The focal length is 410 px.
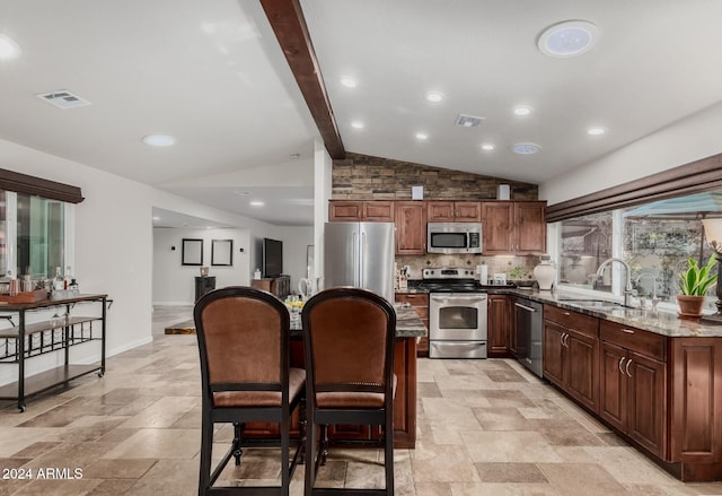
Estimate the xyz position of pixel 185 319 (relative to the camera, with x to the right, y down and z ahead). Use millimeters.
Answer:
(-3461, 1402, 8141)

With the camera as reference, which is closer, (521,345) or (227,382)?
(227,382)

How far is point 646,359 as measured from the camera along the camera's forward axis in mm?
2533

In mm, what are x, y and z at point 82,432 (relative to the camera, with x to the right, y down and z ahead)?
(-1998, 1321, 2965)

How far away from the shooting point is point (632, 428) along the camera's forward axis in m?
2.70

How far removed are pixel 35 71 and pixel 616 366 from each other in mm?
4506

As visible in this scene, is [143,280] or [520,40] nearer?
[520,40]

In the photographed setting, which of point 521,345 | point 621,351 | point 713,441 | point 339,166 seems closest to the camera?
point 713,441

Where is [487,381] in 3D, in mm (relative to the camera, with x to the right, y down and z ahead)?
(1322, 1386, 4297)

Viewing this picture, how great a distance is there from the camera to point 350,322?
1928 mm

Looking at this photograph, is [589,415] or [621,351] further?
[589,415]

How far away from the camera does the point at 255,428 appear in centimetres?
265

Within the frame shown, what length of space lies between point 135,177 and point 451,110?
4261 millimetres

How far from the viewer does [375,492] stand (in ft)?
6.42

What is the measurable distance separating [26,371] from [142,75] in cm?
316

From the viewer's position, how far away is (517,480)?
2.33 metres

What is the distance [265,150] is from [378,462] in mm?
4036

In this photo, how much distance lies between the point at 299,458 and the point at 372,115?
10.4ft

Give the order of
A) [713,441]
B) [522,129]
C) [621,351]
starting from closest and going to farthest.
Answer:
[713,441] < [621,351] < [522,129]

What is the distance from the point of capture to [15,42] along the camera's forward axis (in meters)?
2.53

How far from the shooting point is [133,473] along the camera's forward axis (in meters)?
2.39

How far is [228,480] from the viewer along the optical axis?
2320mm

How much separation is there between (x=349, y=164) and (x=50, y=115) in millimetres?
3458
